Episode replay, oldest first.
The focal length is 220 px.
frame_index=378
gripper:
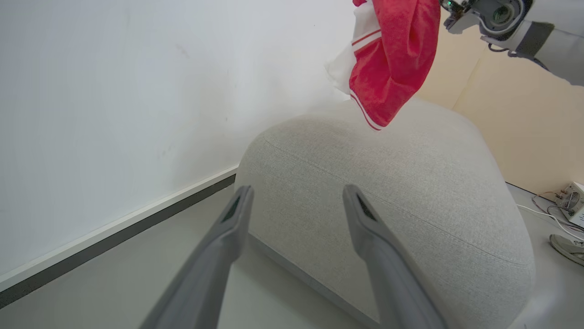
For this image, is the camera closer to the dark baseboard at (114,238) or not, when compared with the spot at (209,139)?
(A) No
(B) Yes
B

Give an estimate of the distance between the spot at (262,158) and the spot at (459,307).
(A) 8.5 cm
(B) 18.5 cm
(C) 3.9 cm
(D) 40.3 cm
D

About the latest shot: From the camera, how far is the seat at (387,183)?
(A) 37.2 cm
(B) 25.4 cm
A

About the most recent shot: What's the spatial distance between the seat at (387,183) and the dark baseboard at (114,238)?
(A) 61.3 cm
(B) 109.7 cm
A

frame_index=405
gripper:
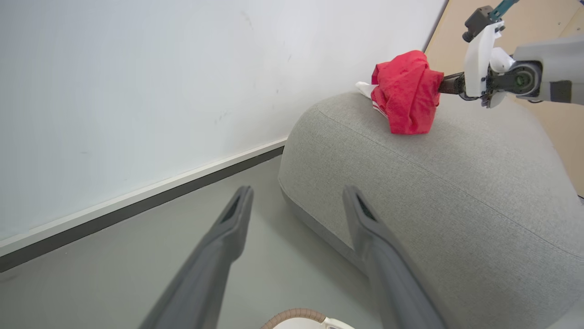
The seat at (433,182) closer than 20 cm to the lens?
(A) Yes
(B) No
B

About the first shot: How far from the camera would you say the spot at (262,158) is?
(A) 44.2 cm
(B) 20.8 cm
A

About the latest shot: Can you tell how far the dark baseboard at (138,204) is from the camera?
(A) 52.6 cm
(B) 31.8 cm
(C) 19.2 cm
A

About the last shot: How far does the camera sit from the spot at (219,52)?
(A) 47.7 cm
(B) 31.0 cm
A

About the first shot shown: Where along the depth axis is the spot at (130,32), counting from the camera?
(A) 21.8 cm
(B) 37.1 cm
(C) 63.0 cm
B

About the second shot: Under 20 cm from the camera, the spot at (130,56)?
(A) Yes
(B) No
B

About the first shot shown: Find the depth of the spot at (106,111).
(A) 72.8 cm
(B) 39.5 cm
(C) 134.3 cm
B

